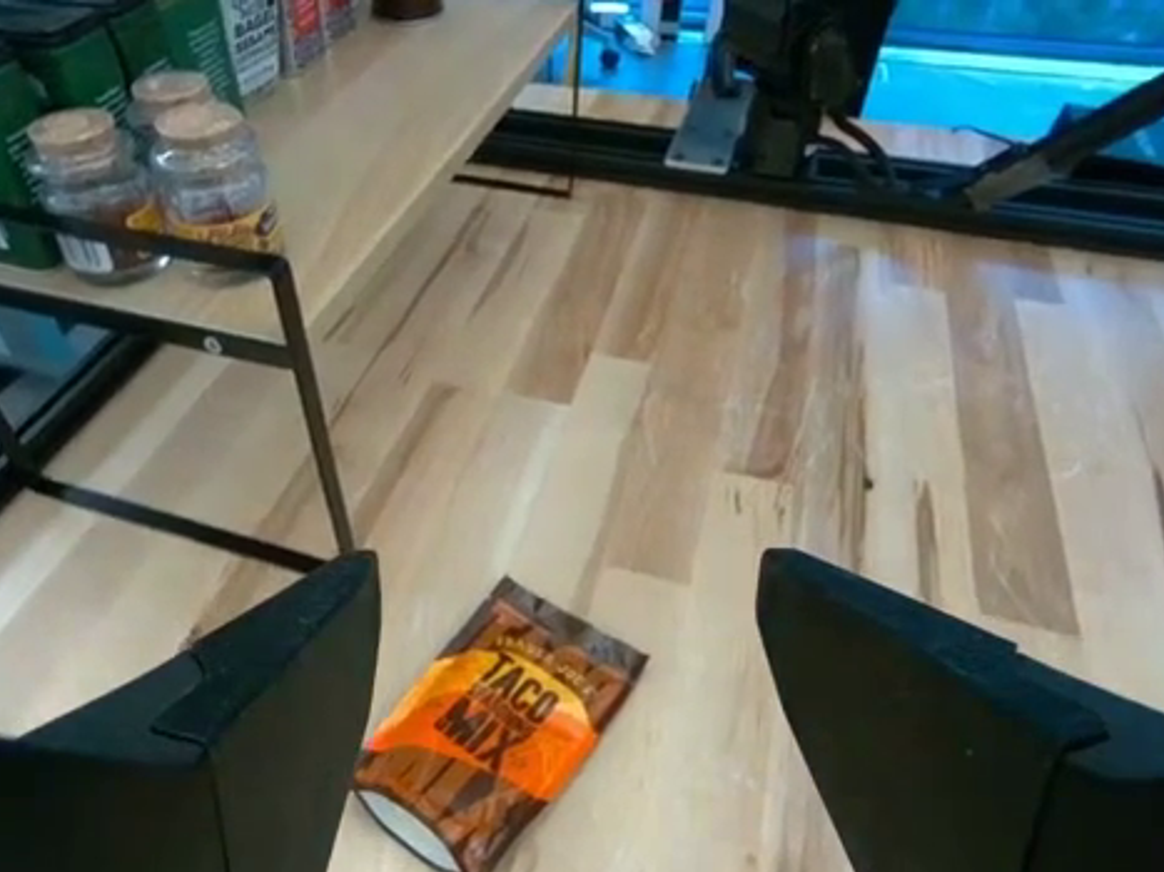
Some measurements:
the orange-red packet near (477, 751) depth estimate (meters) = 0.319
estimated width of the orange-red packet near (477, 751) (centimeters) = 7.5
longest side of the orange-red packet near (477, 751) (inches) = 5.0
